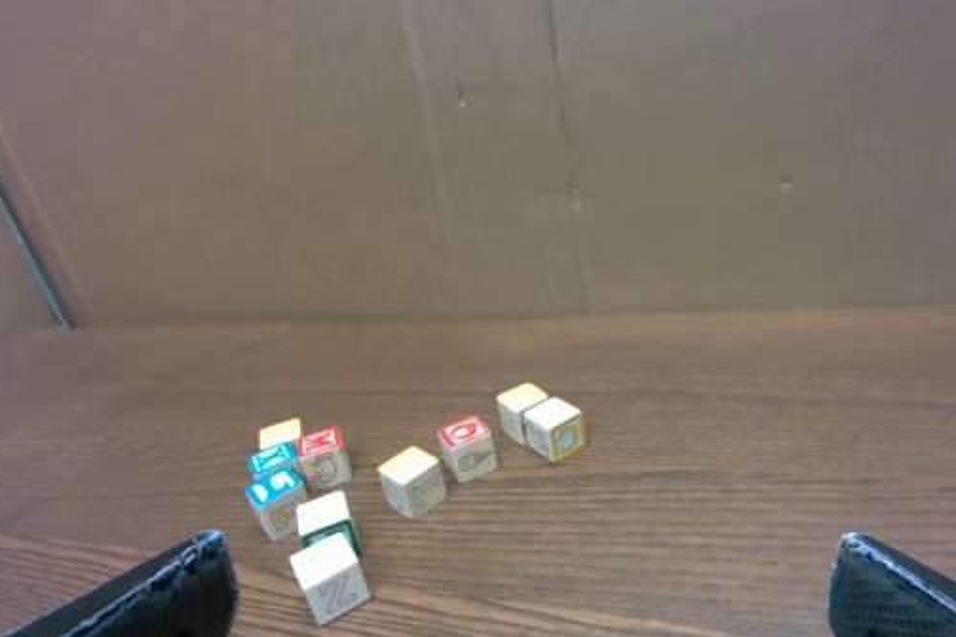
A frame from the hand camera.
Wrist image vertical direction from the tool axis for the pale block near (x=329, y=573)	down
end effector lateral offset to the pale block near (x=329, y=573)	left 10.6 cm
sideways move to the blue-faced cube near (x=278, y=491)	left 16.3 cm
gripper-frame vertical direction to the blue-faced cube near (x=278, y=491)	down
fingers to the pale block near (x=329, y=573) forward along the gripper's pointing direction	17.2 cm
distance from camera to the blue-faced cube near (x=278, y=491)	39.6 cm
